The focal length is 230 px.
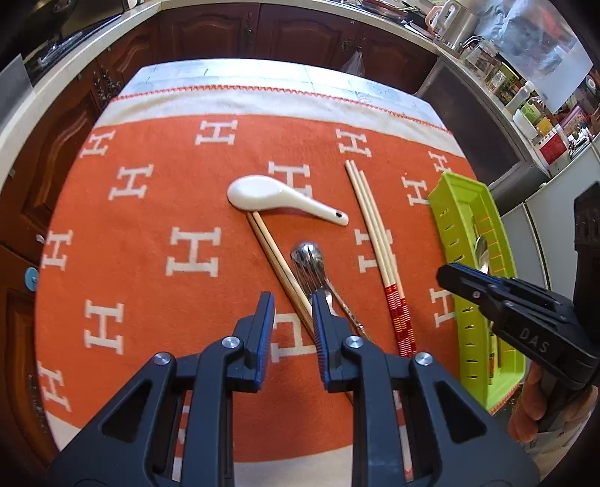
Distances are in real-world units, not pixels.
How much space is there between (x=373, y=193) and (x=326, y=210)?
0.07 m

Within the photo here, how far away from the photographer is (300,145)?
26.0 centimetres

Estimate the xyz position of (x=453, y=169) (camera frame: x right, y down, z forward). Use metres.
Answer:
(0.280, -0.116, 0.325)

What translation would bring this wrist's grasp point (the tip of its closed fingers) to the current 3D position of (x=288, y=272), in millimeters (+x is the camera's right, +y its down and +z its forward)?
(-5, -4, 61)

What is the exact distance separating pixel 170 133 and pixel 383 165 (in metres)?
0.27

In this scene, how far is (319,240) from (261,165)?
0.10 metres

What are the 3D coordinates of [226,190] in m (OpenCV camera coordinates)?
(-0.066, -0.044, 0.216)

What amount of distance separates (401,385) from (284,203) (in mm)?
173

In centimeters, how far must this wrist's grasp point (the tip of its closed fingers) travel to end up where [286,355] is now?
7.2

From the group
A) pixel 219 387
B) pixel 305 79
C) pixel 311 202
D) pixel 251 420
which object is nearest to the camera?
pixel 219 387

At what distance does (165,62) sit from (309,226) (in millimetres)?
889

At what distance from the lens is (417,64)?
27.29 inches

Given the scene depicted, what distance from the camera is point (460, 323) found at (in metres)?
0.20

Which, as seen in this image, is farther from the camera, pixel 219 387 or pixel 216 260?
pixel 216 260

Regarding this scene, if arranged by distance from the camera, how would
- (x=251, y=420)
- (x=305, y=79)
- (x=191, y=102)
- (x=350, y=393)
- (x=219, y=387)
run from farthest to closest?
1. (x=305, y=79)
2. (x=191, y=102)
3. (x=350, y=393)
4. (x=251, y=420)
5. (x=219, y=387)

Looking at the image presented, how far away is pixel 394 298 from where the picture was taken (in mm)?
201

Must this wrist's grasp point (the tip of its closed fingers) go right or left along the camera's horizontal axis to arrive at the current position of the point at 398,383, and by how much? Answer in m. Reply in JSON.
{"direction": "right", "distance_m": 0.036}

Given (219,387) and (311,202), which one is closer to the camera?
(219,387)

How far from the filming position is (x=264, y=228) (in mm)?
203

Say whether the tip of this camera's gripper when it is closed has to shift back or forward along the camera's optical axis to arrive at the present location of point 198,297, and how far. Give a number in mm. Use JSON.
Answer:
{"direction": "forward", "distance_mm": 41}

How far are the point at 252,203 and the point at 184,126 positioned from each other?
15.1 cm

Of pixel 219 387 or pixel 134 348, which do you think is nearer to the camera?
pixel 219 387

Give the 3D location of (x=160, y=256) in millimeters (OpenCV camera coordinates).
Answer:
(-116, 18, 177)

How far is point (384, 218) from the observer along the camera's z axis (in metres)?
0.24

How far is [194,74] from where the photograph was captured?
29.8 cm

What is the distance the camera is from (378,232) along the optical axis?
0.23m

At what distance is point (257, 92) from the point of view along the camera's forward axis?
0.959 ft
